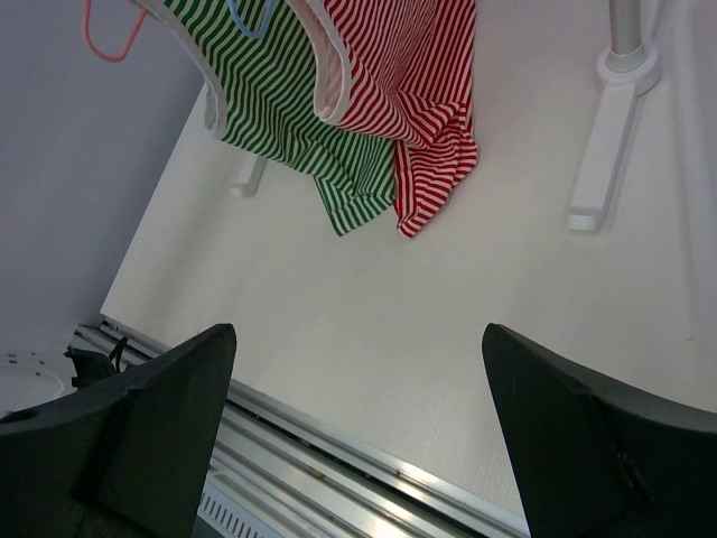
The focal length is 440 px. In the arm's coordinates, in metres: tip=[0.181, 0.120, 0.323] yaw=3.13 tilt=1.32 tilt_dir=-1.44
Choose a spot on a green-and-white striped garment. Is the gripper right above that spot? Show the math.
Green-and-white striped garment: at (260, 107)
Where the gripper would land: (531, 412)
Gap right in the image: about -0.210 m
Gap up in the image: about 0.327 m
Image right, in the arm's axes = (cos(yaw), sin(yaw)) = (cos(3.13), sin(3.13)) = (-1.000, 0.012)
Image up, in the arm's axes = (-sin(yaw), cos(yaw)) = (-0.012, -1.000)
Move = gap right * image right + gap up * image up = -0.210 * (-1.000, 0.012) + 0.327 * (-0.012, -1.000) = (0.206, -0.330) m
New position = tip + move = (0.181, 0.120) + (0.206, -0.330) = (0.387, -0.210) m
Length of the move = sqrt(0.206^2 + (-0.330)^2) = 0.389 m
Lined up (within 0.02 m)? 0.389 >= 0.02, so no
